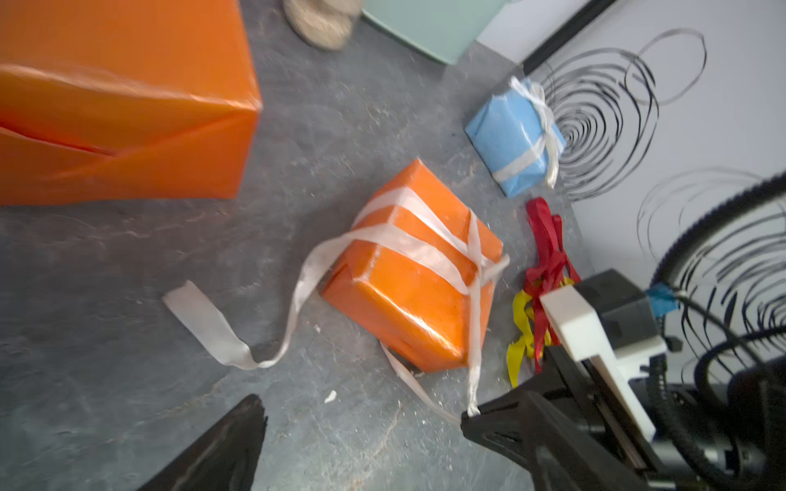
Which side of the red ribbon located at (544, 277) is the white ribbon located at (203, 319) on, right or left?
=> Left
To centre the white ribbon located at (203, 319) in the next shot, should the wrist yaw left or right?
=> Left
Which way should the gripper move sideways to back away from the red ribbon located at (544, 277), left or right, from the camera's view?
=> Left
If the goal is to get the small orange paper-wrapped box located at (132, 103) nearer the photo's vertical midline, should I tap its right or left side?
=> Left
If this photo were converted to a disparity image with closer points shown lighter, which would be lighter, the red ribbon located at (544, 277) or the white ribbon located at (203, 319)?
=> The white ribbon
